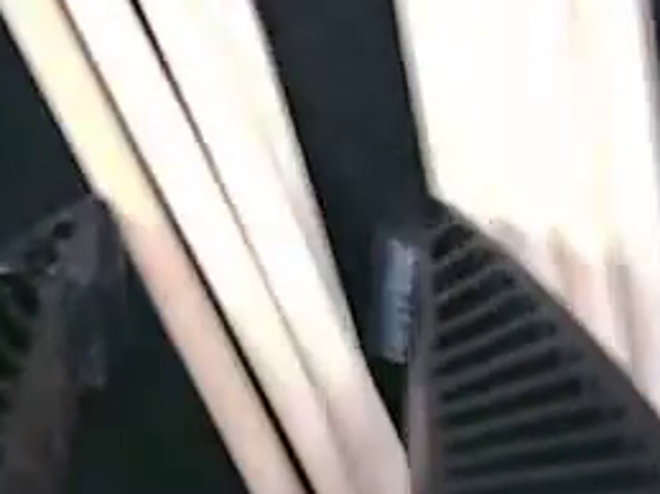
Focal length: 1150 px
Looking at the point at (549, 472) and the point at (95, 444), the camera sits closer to the point at (549, 472).
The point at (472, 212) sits 0.132 m from the camera.
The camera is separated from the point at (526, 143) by 0.129 m.
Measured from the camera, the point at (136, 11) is 0.120 m away.
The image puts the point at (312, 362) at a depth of 0.137 m.
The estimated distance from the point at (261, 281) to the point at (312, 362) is 0.012 m.
